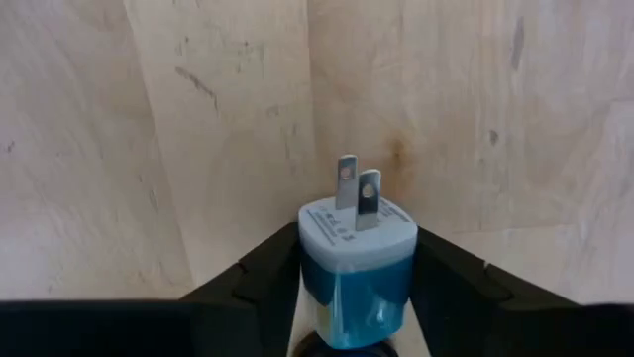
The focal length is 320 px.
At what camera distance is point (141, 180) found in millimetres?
96

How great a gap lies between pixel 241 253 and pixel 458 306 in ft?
0.226

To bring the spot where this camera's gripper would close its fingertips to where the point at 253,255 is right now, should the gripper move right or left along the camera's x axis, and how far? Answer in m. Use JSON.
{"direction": "left", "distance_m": 0.026}

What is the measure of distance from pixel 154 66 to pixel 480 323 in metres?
0.097

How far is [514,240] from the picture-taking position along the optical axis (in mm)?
116

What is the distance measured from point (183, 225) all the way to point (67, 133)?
4.1 centimetres

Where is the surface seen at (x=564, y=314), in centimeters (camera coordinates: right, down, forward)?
(3.3, 1.8, 4.3)

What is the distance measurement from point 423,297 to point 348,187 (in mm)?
36

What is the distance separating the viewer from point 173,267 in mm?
108

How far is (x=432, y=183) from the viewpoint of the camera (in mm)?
104

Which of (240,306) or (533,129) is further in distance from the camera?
(533,129)

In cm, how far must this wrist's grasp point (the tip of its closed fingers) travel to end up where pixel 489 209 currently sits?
4.9

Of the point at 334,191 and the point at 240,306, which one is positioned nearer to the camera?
the point at 240,306

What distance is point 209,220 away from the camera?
0.337ft

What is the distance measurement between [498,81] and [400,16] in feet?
0.116

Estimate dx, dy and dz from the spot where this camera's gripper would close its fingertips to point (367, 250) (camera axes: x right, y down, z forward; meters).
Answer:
(0.002, -0.001, -0.029)

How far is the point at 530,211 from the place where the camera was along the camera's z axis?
0.366 feet

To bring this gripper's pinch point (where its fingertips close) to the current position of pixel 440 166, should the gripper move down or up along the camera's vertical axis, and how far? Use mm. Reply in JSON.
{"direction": "up", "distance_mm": 23}

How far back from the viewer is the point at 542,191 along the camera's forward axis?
109mm

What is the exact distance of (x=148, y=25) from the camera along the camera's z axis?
0.080m

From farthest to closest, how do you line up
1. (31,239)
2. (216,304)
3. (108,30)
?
(31,239) → (108,30) → (216,304)

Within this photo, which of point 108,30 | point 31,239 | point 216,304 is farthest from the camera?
point 31,239

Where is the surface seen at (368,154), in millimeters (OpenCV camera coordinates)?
(15, -8, 98)

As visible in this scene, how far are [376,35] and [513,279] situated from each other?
6.7 cm

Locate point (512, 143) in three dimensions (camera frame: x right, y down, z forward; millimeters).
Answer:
(62, -12, 101)

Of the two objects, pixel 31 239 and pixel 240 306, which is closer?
pixel 240 306

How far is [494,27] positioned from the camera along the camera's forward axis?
0.087m
